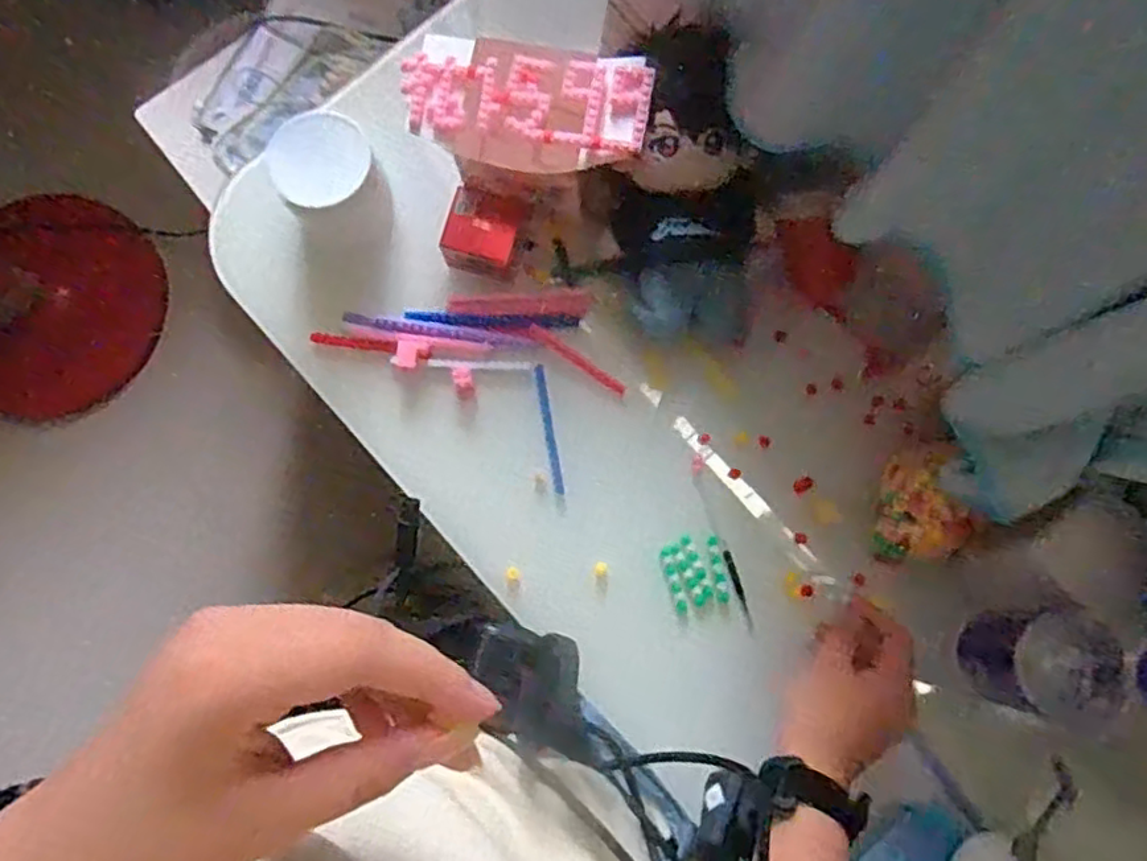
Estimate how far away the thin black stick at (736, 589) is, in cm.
56.9
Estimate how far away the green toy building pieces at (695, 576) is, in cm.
57.2
